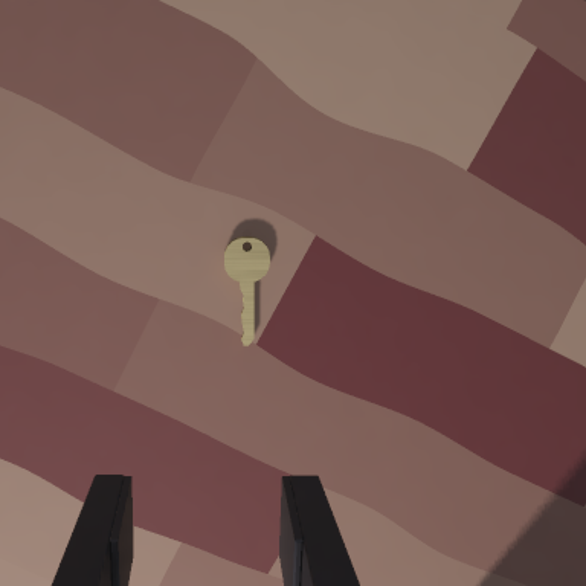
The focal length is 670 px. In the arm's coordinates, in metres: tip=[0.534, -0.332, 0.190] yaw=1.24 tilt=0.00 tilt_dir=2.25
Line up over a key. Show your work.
Key: pixel (246, 275)
Going straight down, the gripper lands at: (207, 297)
Gap right in the image ≈ 0.016 m
Gap up in the image ≈ 0.011 m
Image right, in the arm's axes = (cos(yaw), sin(yaw)) = (cos(1.24), sin(1.24)) = (0.325, 0.946)
Image up, in the arm's axes = (-sin(yaw), cos(yaw)) = (-0.946, 0.325)
Move = gap right * image right + gap up * image up = 0.016 * (0.325, 0.946) + 0.011 * (-0.946, 0.325) = (-0.005, 0.019) m
Goal = tip + move = (0.534, -0.332) + (-0.005, 0.019) = (0.529, -0.313) m
Length of the move = sqrt((-0.005)^2 + 0.019^2) = 0.01965 m
Already lined up (within 0.02 m)? 0.01965 < 0.02, so yes
